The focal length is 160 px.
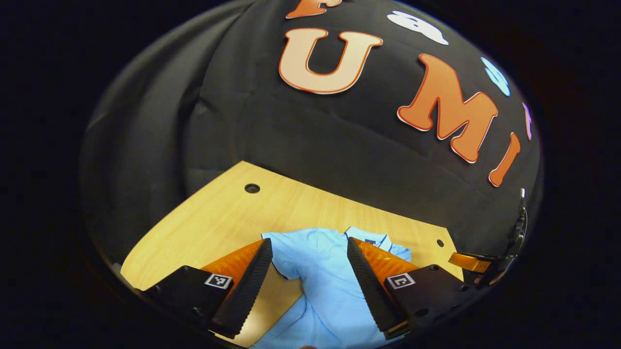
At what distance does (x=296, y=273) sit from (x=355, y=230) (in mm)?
246

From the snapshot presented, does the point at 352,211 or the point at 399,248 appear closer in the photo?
the point at 399,248

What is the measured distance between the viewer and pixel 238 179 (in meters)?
0.551

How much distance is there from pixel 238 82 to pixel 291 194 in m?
0.545

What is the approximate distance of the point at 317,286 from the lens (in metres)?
0.255

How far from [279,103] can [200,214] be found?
0.473 metres

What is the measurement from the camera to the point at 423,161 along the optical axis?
43.1 centimetres

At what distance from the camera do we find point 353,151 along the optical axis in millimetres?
499

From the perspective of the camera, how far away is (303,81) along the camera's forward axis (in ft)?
1.336

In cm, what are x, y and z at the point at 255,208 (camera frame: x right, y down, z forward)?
(-16.6, 11.0, 44.3)

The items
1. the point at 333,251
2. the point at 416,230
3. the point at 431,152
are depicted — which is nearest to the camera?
the point at 333,251

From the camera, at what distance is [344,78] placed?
37.0 centimetres

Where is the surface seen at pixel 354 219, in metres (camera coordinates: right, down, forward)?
(0.158, 0.173, 0.515)

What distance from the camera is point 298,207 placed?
0.503m

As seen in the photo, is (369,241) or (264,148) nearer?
(369,241)

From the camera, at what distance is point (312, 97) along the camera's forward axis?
0.429m

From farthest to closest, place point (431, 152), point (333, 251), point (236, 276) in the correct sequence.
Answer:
point (431, 152) → point (333, 251) → point (236, 276)

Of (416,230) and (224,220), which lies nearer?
(224,220)

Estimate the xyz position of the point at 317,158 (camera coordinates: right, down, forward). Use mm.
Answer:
(26, -76, 552)

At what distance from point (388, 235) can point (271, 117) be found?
0.639 meters

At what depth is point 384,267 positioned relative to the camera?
8.5 centimetres

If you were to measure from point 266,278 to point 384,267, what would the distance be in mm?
280

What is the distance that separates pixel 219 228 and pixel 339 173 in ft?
1.459
